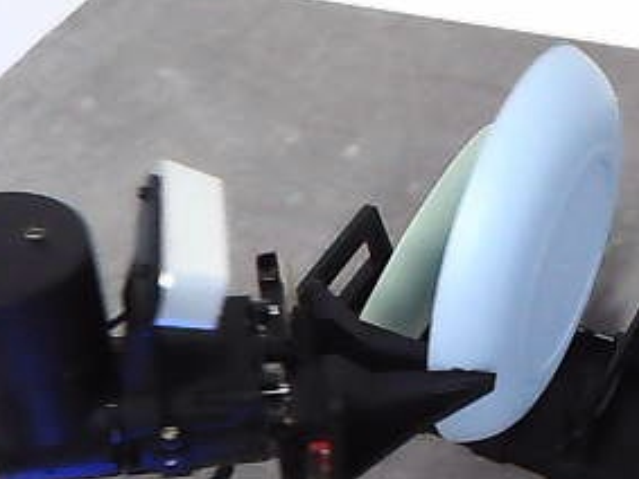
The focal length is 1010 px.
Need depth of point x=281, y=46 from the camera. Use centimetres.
103.4 cm
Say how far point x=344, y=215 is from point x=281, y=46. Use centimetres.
26.4 cm
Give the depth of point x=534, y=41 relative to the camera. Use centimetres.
94.5 cm
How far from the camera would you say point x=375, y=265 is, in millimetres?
722 mm
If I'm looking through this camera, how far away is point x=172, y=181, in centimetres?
40.2 cm
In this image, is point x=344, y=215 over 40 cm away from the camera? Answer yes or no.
yes
